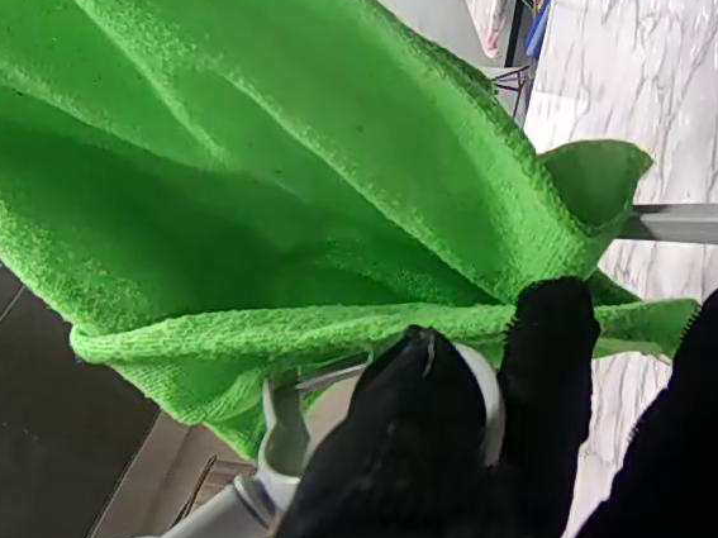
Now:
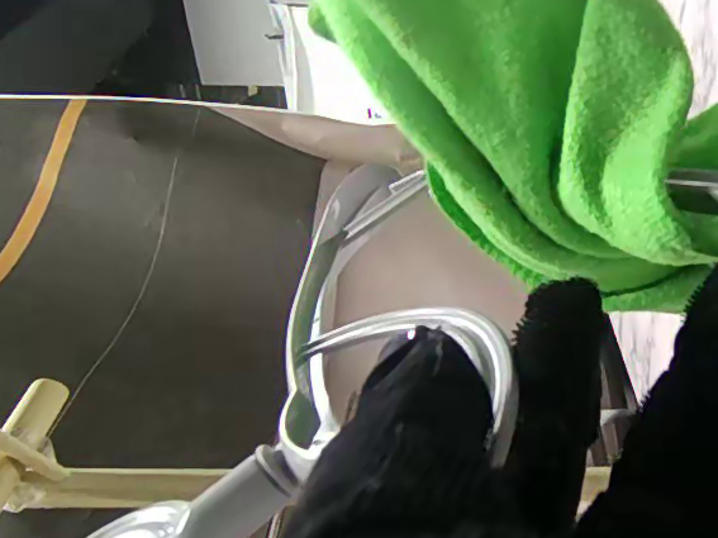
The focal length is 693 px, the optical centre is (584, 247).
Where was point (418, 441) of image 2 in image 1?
on the gripper
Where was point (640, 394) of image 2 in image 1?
hidden
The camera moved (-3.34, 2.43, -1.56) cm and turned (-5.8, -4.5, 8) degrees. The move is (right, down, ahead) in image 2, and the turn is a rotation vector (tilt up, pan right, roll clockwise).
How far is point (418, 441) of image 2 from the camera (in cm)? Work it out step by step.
Match in image 1: it moves with the camera, so can't triangulate
Depth: about 8.7 cm
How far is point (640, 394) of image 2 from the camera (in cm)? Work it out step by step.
Match in image 1: hidden, so can't triangulate
Depth: about 65.6 cm
